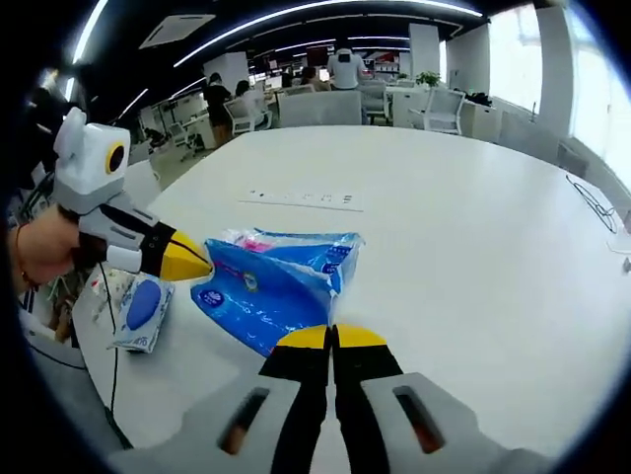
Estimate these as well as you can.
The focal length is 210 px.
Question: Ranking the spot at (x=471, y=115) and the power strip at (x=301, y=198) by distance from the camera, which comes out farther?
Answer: spot at (x=471, y=115)

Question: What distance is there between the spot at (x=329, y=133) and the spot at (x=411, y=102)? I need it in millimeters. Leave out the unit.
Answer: 2260

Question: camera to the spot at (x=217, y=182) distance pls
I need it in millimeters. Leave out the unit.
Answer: 557

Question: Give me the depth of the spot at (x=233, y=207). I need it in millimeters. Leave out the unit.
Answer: 435

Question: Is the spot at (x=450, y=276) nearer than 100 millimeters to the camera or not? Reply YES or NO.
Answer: NO

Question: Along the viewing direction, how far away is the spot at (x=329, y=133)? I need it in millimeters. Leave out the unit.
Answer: 764

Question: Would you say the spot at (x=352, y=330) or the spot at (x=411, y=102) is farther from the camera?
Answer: spot at (x=411, y=102)

